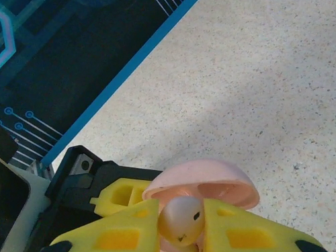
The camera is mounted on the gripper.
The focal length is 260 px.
the spot at pixel (277,133) to the spot at pixel (191,199) depth separation - 8.7 inches
depth of the spot at pixel (67,223) - 5.4 inches
the open lid at (200,181) depth value - 3.8 inches
